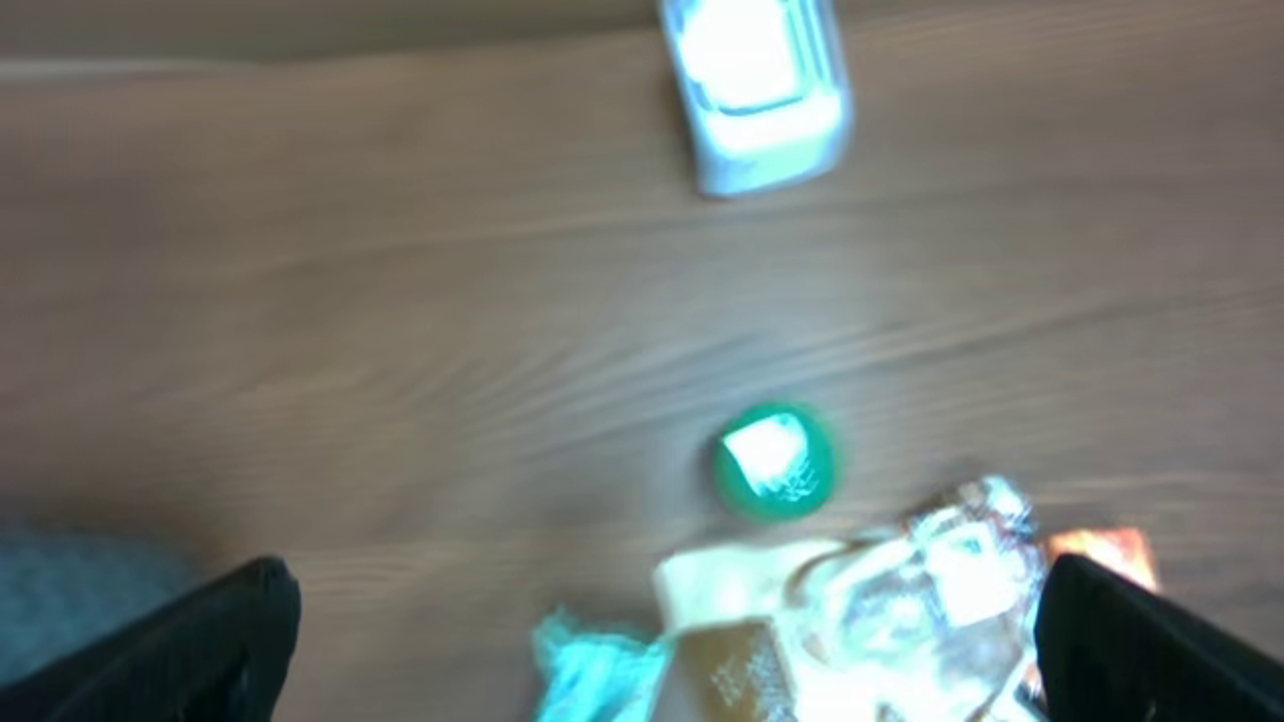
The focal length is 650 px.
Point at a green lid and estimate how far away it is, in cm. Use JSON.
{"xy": [773, 458], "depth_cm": 35.5}
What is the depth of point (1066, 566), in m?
0.086
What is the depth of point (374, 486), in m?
0.439
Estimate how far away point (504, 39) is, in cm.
51.2
